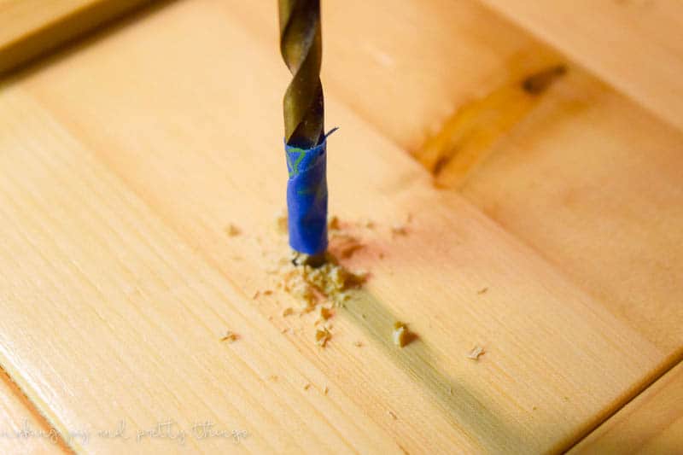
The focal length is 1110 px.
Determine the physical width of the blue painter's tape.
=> 0.8 centimeters
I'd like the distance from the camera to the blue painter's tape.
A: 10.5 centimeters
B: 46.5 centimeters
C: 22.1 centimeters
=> C
